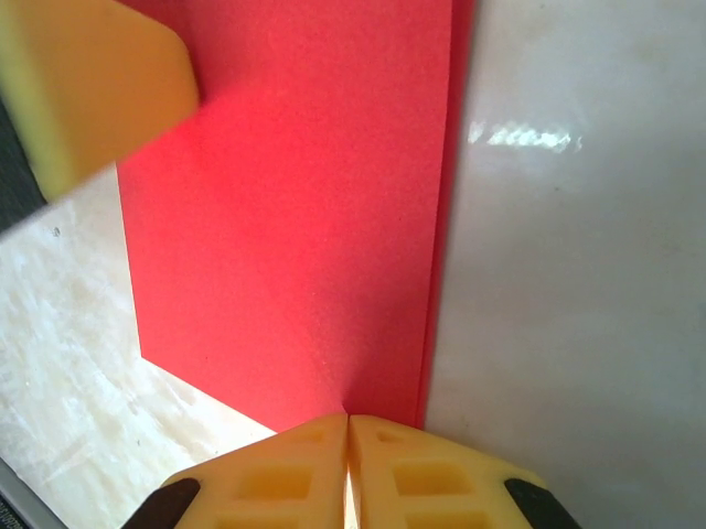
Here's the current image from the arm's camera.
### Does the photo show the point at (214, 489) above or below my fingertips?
Below.

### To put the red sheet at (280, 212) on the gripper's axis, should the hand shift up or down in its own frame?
Up.

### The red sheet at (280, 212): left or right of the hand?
Left.

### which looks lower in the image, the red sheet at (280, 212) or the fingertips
The fingertips.

